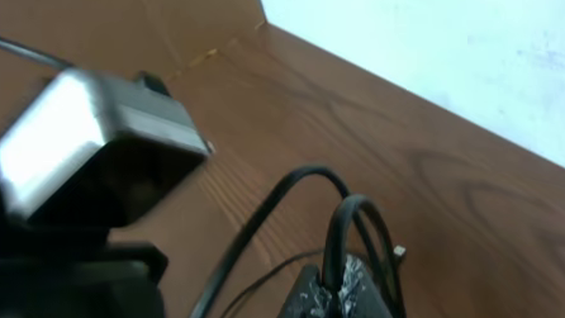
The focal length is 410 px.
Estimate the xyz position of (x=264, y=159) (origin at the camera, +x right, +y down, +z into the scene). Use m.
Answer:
(-0.026, 0.000, 0.645)

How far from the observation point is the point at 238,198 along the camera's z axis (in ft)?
1.983

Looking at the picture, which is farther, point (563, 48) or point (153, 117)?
point (563, 48)

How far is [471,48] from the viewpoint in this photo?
0.495 meters

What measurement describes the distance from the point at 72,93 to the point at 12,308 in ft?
0.191

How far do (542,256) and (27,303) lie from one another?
0.471m

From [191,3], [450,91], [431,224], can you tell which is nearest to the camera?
[431,224]

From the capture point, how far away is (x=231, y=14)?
2.908 feet

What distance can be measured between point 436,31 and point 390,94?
153 mm

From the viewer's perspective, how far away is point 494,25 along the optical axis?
447 millimetres

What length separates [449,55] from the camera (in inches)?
21.02

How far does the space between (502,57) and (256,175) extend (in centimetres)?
37.0

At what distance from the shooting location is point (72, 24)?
752mm

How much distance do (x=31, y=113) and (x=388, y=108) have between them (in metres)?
0.577

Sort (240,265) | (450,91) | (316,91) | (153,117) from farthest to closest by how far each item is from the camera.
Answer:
1. (316,91)
2. (450,91)
3. (240,265)
4. (153,117)

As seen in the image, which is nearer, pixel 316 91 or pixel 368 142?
pixel 368 142

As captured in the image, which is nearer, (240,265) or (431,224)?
(431,224)

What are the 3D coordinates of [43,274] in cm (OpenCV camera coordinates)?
(-7.3, 3.5, 13.4)

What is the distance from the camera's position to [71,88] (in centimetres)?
11.4

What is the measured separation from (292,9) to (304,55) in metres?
0.094

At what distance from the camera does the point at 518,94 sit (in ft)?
1.563

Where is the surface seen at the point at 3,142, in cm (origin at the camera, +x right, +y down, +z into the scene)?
(-8.0, -0.5, 12.6)

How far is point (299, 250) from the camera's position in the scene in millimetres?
518
